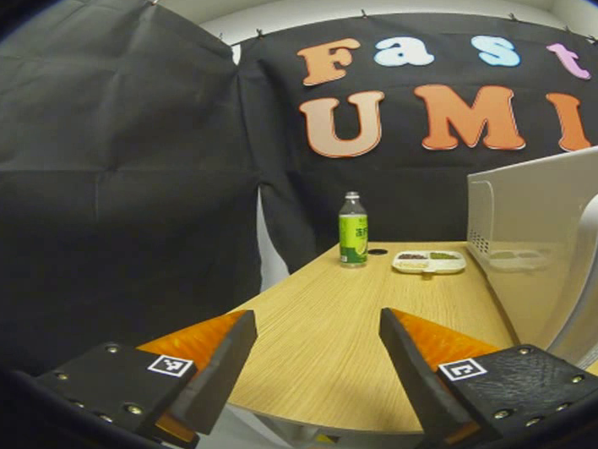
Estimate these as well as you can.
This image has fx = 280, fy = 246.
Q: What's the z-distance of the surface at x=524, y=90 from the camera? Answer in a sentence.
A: I'd estimate 599 millimetres.
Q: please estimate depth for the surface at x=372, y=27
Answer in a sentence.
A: The camera is 876 millimetres from the surface at x=372, y=27.
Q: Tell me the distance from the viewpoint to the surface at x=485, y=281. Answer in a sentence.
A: It's 405 millimetres away.
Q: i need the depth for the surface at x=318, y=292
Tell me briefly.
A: Depth: 449 millimetres.
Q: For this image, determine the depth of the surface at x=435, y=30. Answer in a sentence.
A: Its depth is about 749 millimetres.
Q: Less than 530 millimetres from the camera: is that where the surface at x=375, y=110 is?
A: Nope
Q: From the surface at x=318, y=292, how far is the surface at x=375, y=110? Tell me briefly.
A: About 751 millimetres, straight-line.
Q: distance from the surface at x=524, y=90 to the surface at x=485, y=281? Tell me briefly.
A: ~838 millimetres
